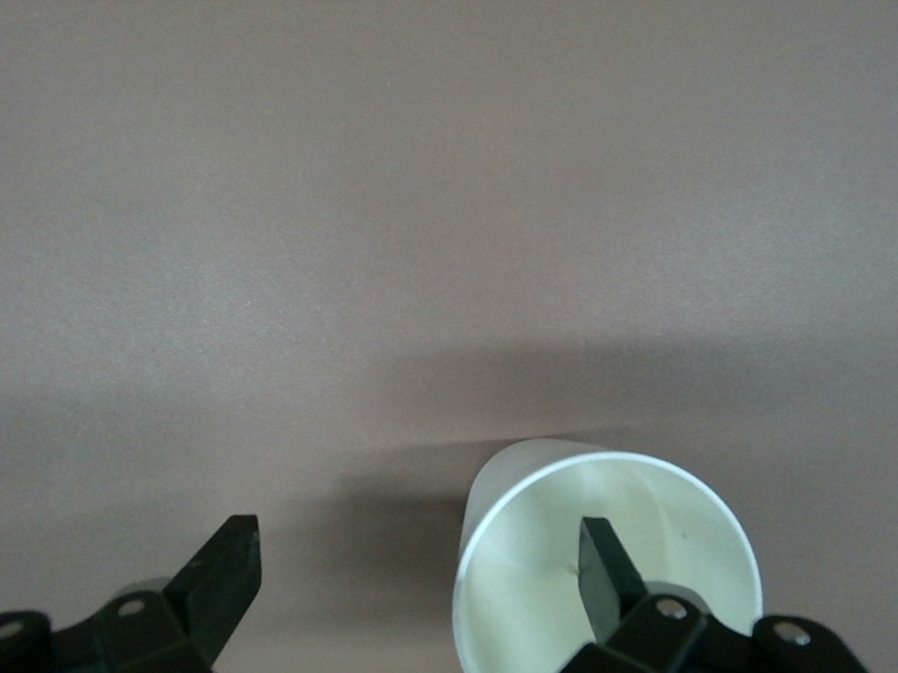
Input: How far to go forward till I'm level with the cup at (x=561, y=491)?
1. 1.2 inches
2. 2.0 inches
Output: 2
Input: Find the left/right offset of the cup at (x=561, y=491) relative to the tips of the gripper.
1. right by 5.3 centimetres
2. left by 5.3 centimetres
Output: 1
